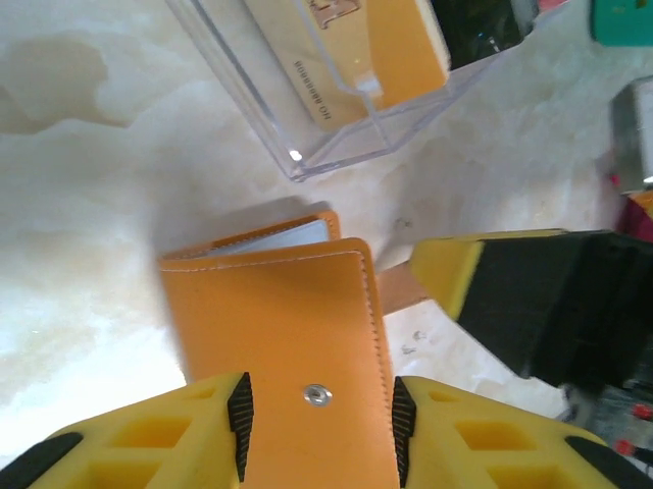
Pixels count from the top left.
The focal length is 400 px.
Which sits in front relative to the camera, the spot at x=515, y=373 or the spot at x=425, y=417?

the spot at x=425, y=417

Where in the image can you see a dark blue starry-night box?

I'd need a view that shows the dark blue starry-night box, and this one doesn't.

does the spot at x=109, y=183 exceed 0.2 m in distance from the camera
(Y/N)

N

Could you estimate how far the metal snap is from the camera?

0.129 m

